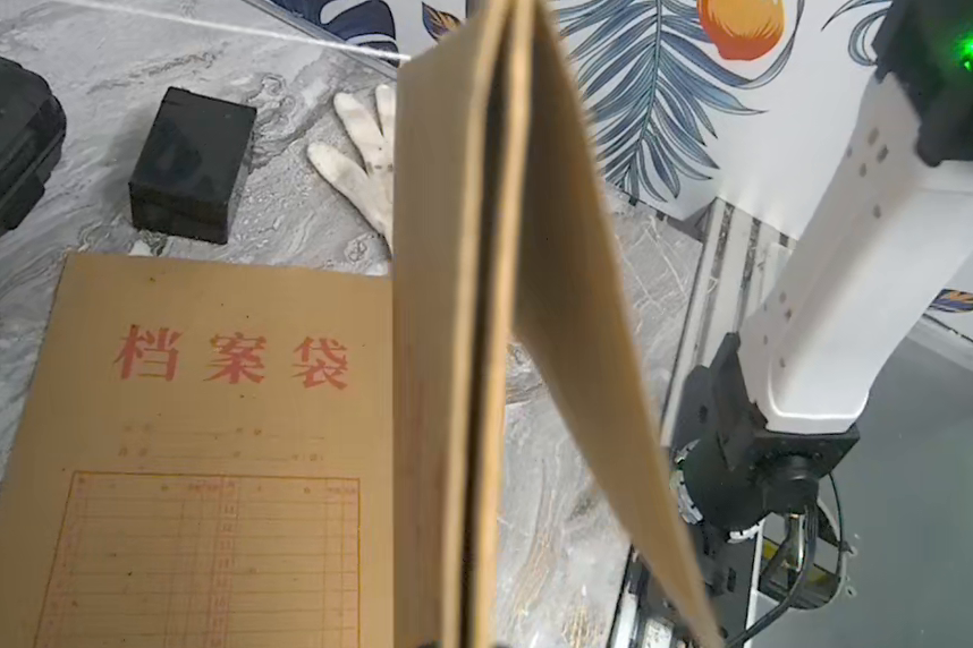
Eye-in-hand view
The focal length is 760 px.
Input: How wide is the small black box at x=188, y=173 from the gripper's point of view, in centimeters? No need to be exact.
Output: 7 cm, roughly.
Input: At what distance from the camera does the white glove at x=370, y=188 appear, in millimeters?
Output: Looks like 641 mm.
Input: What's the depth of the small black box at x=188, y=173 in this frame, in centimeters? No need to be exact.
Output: Approximately 55 cm.
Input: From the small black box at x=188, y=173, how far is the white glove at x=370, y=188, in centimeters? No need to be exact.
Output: Best guess: 15 cm.
